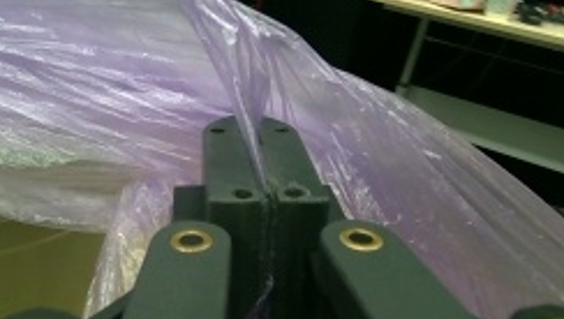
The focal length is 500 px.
**The spot at pixel x=255, y=230 is how far from the camera?**
3.1 in

**Distance of the spot at pixel x=239, y=209 from camera < 5 in? Yes or no?**
Yes

**I need to know if the spot at pixel x=179, y=146 is closer than 10 in to the camera. Yes or no?**
Yes

**how far away is the spot at pixel x=424, y=102 from the camera in this shot**
76.6 in

